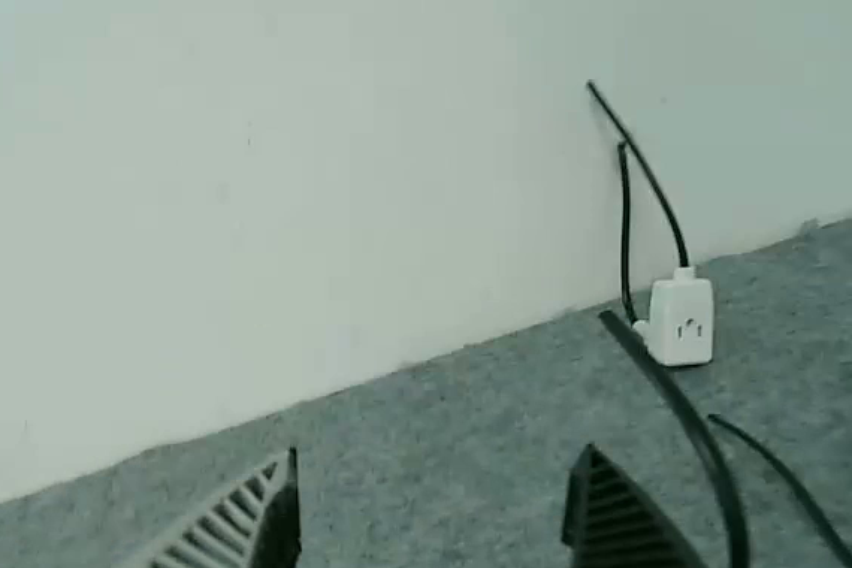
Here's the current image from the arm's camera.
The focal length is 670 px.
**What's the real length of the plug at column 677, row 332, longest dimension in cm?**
About 5.3 centimeters.

